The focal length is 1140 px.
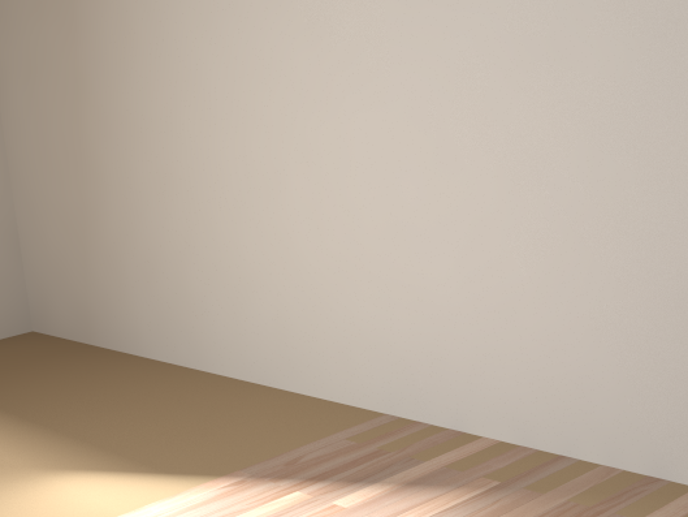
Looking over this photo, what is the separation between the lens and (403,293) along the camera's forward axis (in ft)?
13.9

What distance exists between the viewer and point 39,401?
527cm

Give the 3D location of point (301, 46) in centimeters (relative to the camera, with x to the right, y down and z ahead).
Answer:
(-17, -83, 442)

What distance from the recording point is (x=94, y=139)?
587 cm

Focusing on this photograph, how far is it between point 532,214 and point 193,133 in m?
1.99

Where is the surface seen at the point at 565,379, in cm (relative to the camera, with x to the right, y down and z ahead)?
(71, 39, 372)

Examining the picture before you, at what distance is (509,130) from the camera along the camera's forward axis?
3686 millimetres

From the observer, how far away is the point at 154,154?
5.43 m

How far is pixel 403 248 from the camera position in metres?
4.19

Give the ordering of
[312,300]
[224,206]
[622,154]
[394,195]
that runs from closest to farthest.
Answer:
[622,154], [394,195], [312,300], [224,206]

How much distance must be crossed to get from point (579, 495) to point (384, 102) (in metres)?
1.53

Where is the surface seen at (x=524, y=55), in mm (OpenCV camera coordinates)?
(570, -640, 3573)

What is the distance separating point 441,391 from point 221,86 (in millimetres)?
1659

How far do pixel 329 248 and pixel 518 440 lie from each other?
1099mm

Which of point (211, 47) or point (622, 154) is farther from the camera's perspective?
point (211, 47)

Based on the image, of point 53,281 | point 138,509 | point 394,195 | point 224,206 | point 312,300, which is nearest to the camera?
point 138,509

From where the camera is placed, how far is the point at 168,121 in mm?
5279

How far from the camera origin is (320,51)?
4.34m

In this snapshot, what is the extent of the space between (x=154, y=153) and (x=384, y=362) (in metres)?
1.72

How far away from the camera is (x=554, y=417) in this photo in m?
3.79

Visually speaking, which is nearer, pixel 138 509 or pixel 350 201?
pixel 138 509

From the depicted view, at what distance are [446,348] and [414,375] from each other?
0.23 meters

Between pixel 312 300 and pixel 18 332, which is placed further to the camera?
pixel 18 332
